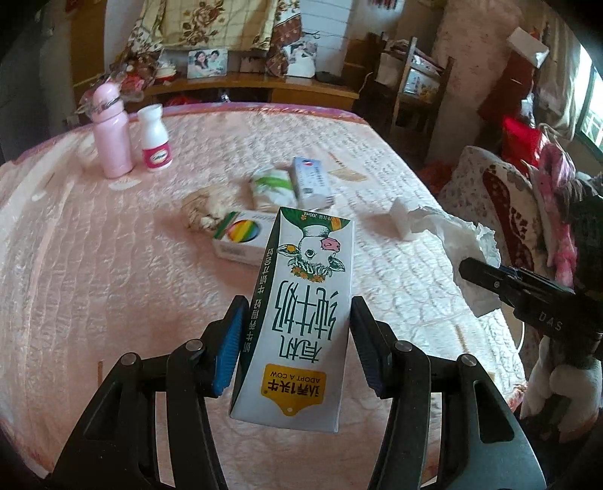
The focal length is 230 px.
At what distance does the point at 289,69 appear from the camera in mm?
1218

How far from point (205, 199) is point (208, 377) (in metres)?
0.20

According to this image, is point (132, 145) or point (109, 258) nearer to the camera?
point (109, 258)

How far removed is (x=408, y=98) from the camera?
3.604ft

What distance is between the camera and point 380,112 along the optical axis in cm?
123.6

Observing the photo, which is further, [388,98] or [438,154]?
[438,154]

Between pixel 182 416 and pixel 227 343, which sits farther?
pixel 227 343

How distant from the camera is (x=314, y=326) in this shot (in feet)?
0.32

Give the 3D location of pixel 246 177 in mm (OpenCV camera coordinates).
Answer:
(-78, -104, 334)

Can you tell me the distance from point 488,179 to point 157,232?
98.3 cm

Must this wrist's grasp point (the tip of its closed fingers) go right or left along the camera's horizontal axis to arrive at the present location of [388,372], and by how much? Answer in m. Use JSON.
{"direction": "right", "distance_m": 0.031}

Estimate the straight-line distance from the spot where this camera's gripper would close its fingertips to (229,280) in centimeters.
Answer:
11.2

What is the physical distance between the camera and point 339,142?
18.80 inches

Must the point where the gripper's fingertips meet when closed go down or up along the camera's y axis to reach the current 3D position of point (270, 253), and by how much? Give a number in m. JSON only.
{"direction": "up", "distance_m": 0.031}

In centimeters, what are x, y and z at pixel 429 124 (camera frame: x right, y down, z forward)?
(88.3, -82.3, 122.6)

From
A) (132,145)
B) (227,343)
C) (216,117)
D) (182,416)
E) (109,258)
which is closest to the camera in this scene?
(182,416)

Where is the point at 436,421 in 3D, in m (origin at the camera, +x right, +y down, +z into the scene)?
(0.134, 0.170, 0.146)

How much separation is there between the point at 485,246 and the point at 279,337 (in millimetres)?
164

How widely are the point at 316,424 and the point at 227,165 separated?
364mm

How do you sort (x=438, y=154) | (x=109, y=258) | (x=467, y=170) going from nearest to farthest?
(x=109, y=258) → (x=467, y=170) → (x=438, y=154)

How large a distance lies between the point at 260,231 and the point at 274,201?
73 millimetres

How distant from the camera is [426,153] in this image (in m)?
1.33

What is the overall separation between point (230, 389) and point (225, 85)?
1.41 m

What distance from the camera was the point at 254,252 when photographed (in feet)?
0.70

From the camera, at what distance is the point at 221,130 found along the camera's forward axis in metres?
0.44

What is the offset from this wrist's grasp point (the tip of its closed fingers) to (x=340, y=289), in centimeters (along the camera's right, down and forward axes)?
(2.0, -1.4, -2.2)

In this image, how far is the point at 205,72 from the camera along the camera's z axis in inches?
40.94
